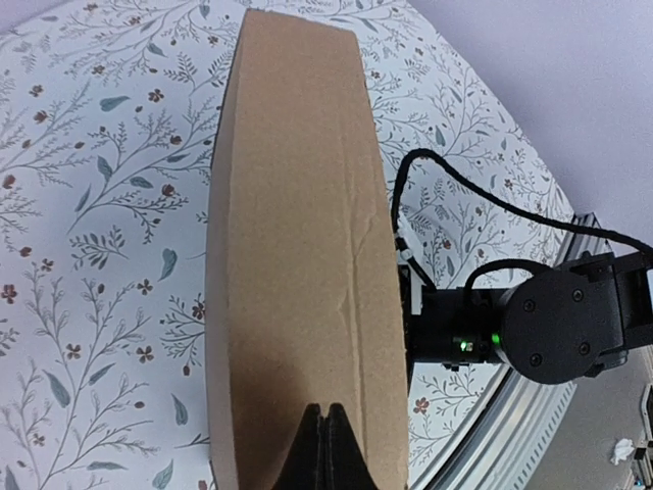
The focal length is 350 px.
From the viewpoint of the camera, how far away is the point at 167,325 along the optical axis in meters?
0.257

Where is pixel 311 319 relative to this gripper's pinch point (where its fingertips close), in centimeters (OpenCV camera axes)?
(-0.4, -2.7, 1.9)

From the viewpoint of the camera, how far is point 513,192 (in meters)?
0.463

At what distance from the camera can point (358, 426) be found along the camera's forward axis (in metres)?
0.104

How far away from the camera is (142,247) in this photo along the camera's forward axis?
0.872ft

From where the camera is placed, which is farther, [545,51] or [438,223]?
[545,51]

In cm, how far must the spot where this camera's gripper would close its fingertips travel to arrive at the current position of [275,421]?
1.6

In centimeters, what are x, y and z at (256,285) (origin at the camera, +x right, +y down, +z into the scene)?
(-2.2, 1.5, 11.1)

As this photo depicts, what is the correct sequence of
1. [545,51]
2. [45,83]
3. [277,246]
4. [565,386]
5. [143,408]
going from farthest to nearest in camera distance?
1. [545,51]
2. [565,386]
3. [45,83]
4. [143,408]
5. [277,246]

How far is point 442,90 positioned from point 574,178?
1.098 ft

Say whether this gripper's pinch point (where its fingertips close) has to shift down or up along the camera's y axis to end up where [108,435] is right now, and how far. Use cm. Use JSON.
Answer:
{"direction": "down", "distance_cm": 10.3}

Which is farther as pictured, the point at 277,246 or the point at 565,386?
the point at 565,386

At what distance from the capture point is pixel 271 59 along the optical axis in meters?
0.142

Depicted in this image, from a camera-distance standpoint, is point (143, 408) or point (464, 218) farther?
point (464, 218)

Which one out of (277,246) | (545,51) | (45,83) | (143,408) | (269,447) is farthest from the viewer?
(545,51)

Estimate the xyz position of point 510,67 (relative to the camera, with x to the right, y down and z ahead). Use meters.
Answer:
(0.345, -0.317, 0.524)

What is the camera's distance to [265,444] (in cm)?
9.4

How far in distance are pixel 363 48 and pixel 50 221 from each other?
0.435 metres

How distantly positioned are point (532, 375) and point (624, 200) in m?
0.607

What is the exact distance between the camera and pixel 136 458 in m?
0.213

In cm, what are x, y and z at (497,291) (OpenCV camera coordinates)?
(12.7, 3.7, 23.0)

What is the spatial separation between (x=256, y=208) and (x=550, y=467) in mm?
536

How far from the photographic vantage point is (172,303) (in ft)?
0.863

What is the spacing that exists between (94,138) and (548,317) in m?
0.377

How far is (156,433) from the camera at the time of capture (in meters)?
0.226

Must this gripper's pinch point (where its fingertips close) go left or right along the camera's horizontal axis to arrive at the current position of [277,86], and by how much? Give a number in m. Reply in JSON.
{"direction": "left", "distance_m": 0.020}

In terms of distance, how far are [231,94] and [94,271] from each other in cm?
19.9
